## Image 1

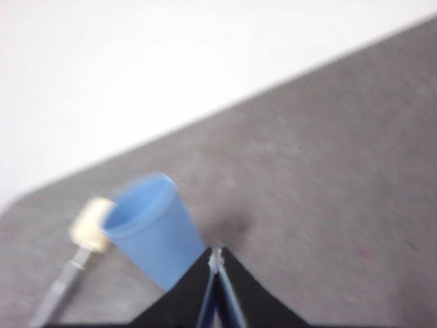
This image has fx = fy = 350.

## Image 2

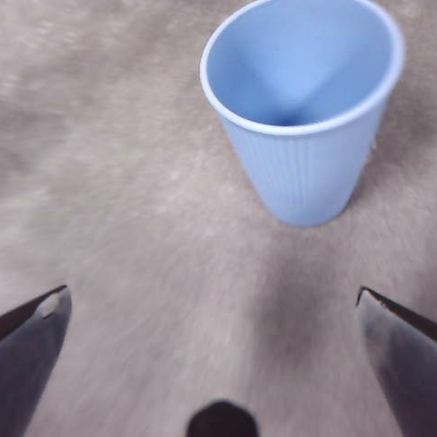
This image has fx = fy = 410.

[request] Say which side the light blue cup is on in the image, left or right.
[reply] right
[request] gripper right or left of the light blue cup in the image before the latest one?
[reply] right
